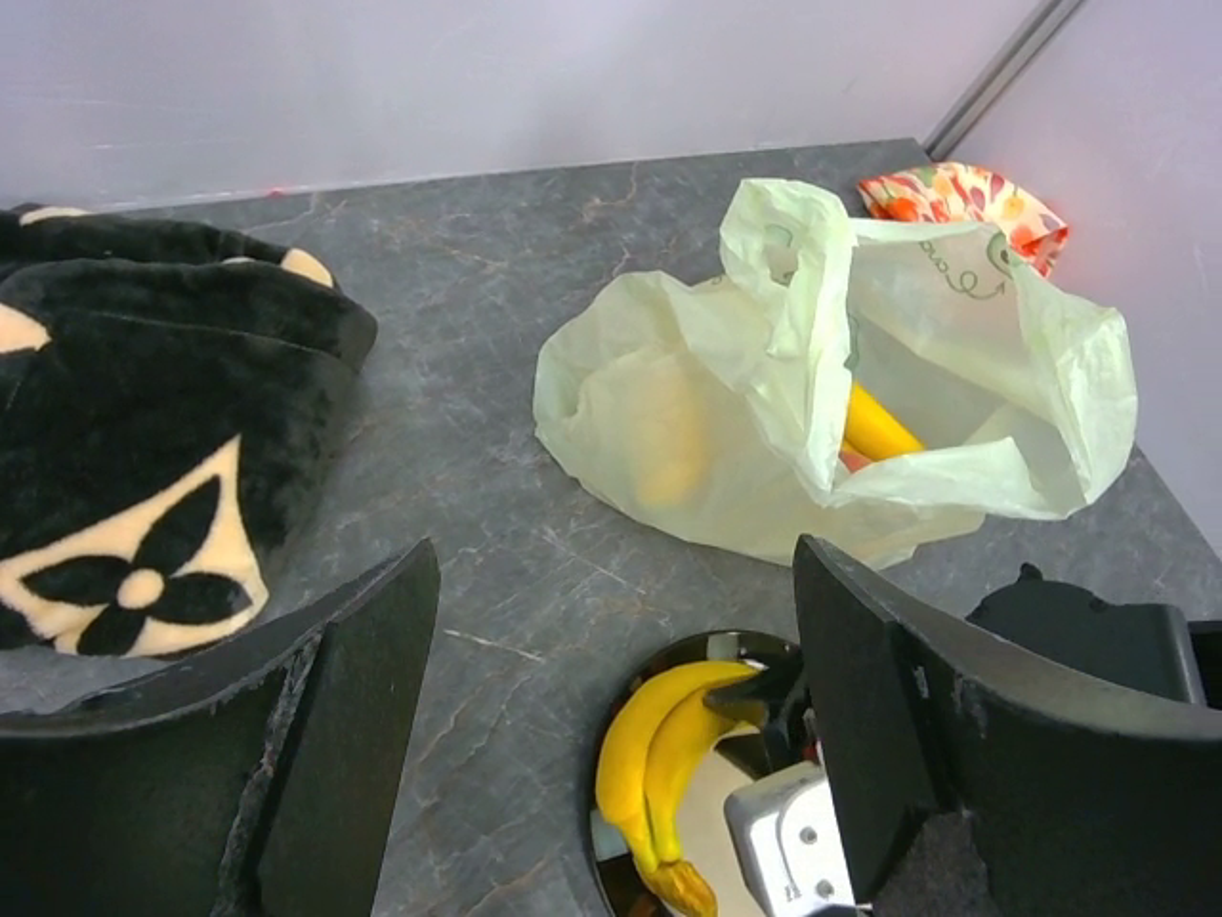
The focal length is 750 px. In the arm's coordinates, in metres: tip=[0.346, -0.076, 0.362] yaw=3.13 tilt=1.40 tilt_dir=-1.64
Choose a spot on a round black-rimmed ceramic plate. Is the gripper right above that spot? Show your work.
Round black-rimmed ceramic plate: pixel (707, 839)
Spot straight below the gripper: (447, 771)
Offset right in the picture ≈ 0.160 m
Offset up in the picture ≈ -0.035 m
Picture right, in the arm's axes = (cos(yaw), sin(yaw)) = (cos(3.13), sin(3.13)) = (-1.000, 0.012)
Picture up, in the arm's axes = (-sin(yaw), cos(yaw)) = (-0.012, -1.000)
Move = offset right × picture right + offset up × picture up = 0.160 × (-1.000, 0.012) + (-0.035) × (-0.012, -1.000) = (-0.160, 0.037) m
Target = tip + move = (0.346, -0.076) + (-0.160, 0.037) = (0.186, -0.039) m
Distance to move = √((-0.160)² + 0.037²) = 0.164 m
Lined up (within 0.02 m)? 0.164 ≥ 0.02, so no
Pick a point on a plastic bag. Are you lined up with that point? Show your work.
Plastic bag: pixel (694, 402)
Spot straight below the gripper: (447, 771)
Offset right in the picture ≈ 0.130 m
Offset up in the picture ≈ 0.226 m
Picture right, in the arm's axes = (cos(yaw), sin(yaw)) = (cos(3.13), sin(3.13)) = (-1.000, 0.012)
Picture up, in the arm's axes = (-sin(yaw), cos(yaw)) = (-0.012, -1.000)
Move = offset right × picture right + offset up × picture up = 0.130 × (-1.000, 0.012) + 0.226 × (-0.012, -1.000) = (-0.133, -0.224) m
Target = tip + move = (0.346, -0.076) + (-0.133, -0.224) = (0.213, -0.300) m
Distance to move = √((-0.133)² + (-0.224)²) = 0.261 m
Lined up (within 0.02 m)? 0.261 ≥ 0.02, so no
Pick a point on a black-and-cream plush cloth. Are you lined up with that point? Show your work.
Black-and-cream plush cloth: pixel (180, 358)
Spot straight below the gripper: (447, 771)
Offset right in the picture ≈ -0.176 m
Offset up in the picture ≈ 0.195 m
Picture right, in the arm's axes = (cos(yaw), sin(yaw)) = (cos(3.13), sin(3.13)) = (-1.000, 0.012)
Picture up, in the arm's axes = (-sin(yaw), cos(yaw)) = (-0.012, -1.000)
Move = offset right × picture right + offset up × picture up = -0.176 × (-1.000, 0.012) + 0.195 × (-0.012, -1.000) = (0.174, -0.197) m
Target = tip + move = (0.346, -0.076) + (0.174, -0.197) = (0.520, -0.273) m
Distance to move = √(0.174² + (-0.197)²) = 0.263 m
Lined up (within 0.02 m)? 0.263 ≥ 0.02, so no
